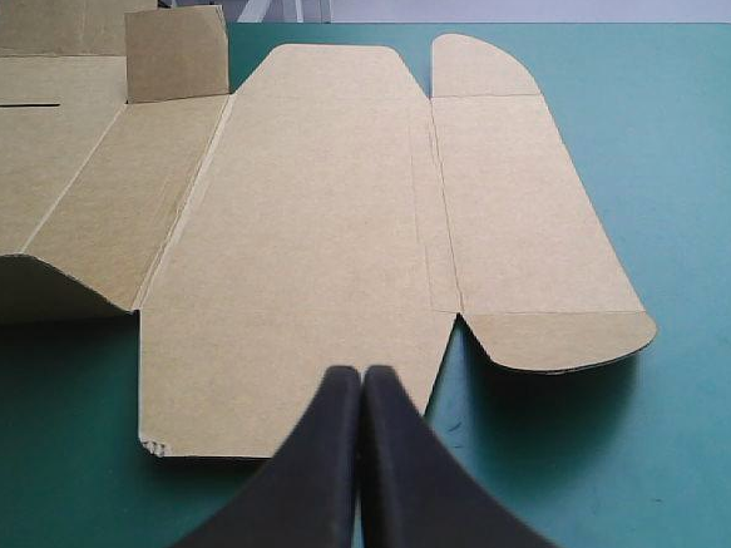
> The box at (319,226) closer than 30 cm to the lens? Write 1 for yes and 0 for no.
0
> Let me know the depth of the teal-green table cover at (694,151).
48 cm.
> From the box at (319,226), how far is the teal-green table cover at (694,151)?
Close to 29 cm.
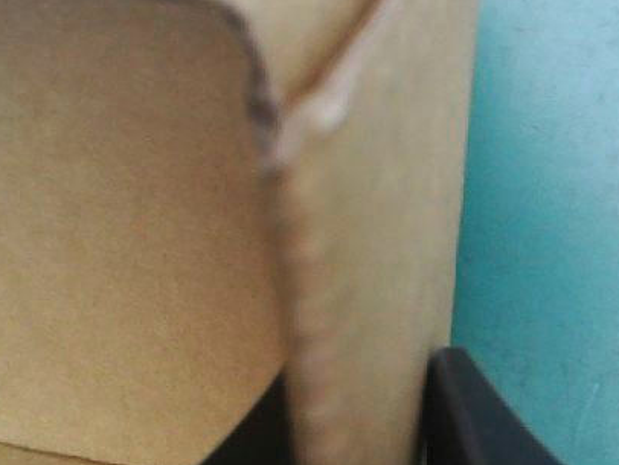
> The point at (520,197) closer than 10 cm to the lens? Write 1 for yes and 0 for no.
0
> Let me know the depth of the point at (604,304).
20 cm.
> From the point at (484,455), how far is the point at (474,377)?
Close to 2 cm.
